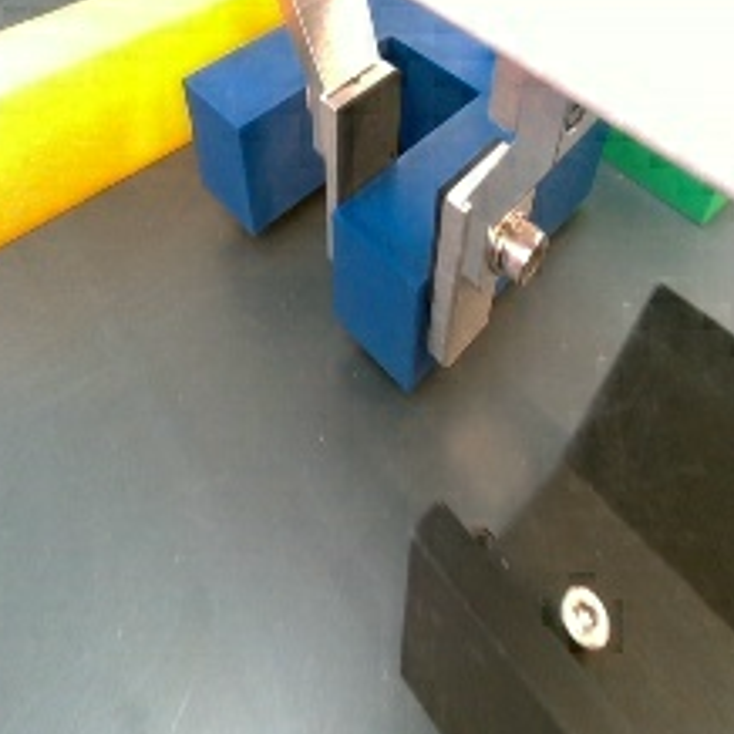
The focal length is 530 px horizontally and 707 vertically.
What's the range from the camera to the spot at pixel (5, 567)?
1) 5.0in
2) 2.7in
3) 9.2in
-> 1
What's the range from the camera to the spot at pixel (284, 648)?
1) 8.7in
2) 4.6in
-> 2
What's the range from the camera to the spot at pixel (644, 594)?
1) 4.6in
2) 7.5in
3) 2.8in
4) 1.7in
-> 1
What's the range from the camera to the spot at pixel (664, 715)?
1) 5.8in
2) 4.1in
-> 2
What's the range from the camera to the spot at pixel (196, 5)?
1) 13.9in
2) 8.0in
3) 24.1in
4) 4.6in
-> 2
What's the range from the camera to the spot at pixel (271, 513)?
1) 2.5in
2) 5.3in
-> 2
